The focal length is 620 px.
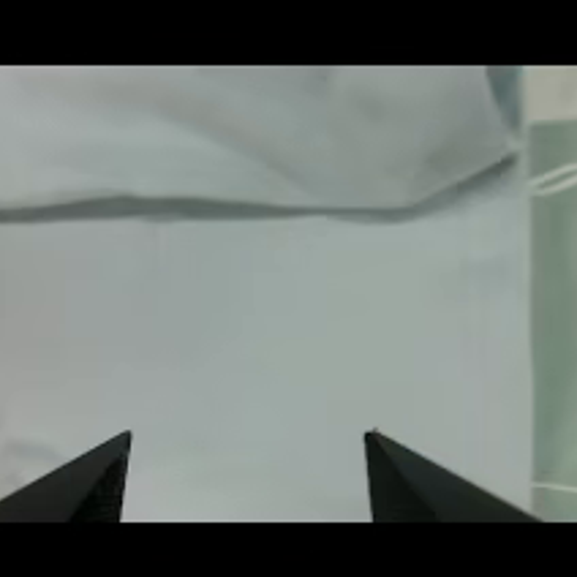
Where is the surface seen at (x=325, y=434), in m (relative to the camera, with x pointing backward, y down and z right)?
(-0.277, 0.065, 0.016)

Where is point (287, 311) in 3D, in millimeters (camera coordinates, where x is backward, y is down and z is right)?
(-268, 10, -1)

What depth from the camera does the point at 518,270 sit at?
0.22 meters

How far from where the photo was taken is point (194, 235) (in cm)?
27.9

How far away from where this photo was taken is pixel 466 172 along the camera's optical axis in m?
0.22

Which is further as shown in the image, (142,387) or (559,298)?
(142,387)

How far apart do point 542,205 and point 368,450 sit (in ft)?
0.33

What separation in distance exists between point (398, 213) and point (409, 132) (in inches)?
1.13

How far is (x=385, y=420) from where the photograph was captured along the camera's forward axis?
262 mm

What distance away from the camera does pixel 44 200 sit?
31.5cm

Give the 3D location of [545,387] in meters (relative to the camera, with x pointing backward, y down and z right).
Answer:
(-0.228, 0.036, 0.091)

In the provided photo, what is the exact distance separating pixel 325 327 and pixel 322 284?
1.9 cm

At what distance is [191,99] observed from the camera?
26.3 cm

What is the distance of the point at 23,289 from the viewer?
0.34 metres

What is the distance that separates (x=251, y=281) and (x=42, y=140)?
13.1cm

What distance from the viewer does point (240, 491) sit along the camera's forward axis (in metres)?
0.31

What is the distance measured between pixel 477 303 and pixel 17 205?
236 mm

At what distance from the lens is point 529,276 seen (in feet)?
0.73

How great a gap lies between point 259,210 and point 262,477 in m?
0.13
